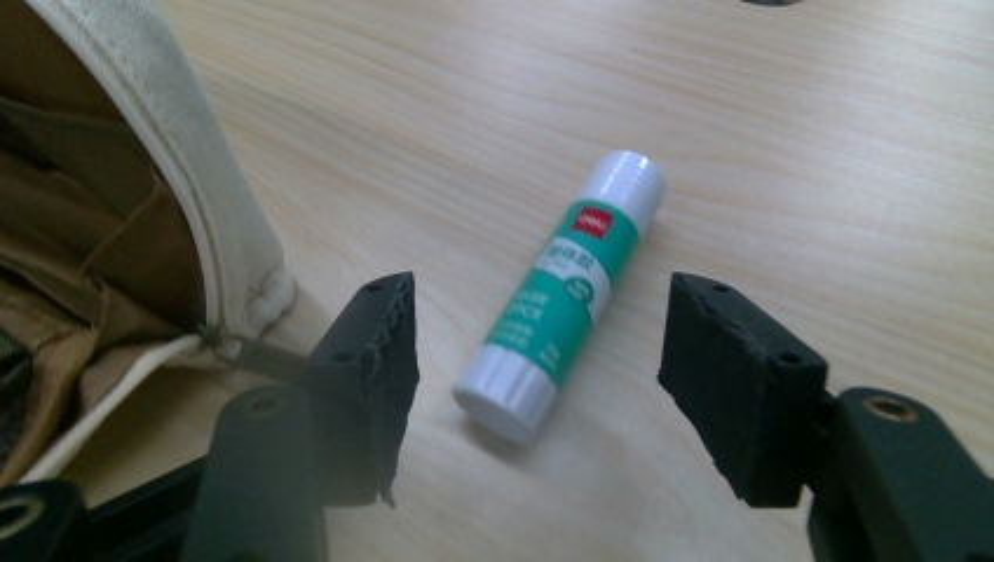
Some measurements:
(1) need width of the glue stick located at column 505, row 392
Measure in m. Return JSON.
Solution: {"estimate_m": 0.022}
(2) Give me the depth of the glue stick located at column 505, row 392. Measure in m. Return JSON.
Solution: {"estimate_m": 0.126}
